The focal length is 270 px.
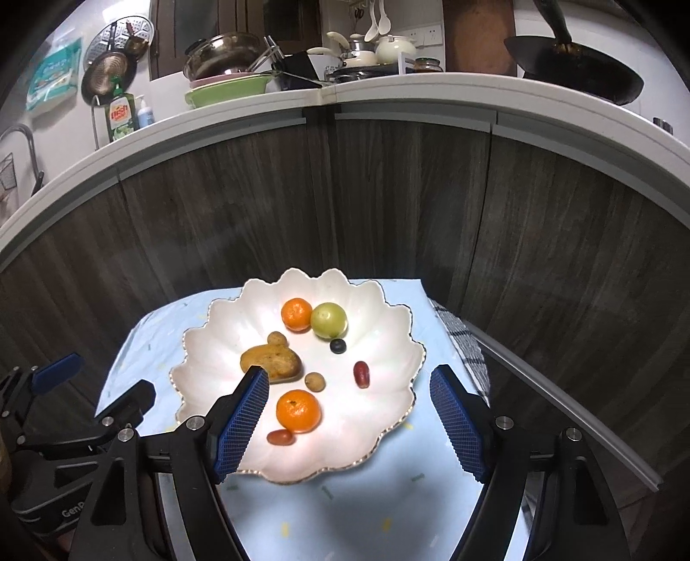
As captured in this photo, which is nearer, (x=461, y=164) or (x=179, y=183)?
(x=461, y=164)

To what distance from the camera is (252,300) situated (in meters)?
0.367

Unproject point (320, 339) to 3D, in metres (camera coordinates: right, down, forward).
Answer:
(-0.039, 0.058, 0.358)

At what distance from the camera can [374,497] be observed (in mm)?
203

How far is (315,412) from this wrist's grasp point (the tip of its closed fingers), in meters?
0.150

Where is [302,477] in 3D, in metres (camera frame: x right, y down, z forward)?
(-0.036, 0.143, 0.172)

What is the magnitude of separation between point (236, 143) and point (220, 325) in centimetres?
35.0

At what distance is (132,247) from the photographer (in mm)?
385

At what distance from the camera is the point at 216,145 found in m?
0.399

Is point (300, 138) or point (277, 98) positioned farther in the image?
point (300, 138)

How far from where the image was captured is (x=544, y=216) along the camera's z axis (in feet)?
0.807

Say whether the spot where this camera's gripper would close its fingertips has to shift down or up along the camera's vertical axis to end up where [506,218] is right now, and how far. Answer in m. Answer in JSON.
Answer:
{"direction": "up", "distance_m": 0.139}

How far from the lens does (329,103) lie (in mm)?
433

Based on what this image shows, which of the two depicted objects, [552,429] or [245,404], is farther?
[552,429]

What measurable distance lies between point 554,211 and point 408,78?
266 millimetres

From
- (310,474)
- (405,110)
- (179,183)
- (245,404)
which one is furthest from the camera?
(179,183)

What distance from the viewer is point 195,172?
0.402m

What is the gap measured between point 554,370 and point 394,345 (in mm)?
267

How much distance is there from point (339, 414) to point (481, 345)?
0.943 ft

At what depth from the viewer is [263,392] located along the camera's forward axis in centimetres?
10.8

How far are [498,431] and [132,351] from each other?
1.694 ft

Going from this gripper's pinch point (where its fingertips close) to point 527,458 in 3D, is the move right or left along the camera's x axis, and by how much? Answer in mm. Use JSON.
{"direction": "right", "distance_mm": 52}

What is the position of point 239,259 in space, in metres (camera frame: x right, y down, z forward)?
(-0.246, -0.084, 0.558)

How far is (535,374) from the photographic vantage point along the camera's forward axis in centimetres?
34.0

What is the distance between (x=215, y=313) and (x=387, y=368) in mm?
239

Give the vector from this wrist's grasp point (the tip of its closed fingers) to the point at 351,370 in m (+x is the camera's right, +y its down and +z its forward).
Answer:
(0.002, 0.055, 0.189)

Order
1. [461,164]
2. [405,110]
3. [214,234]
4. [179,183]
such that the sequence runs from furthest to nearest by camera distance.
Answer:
[214,234], [179,183], [405,110], [461,164]
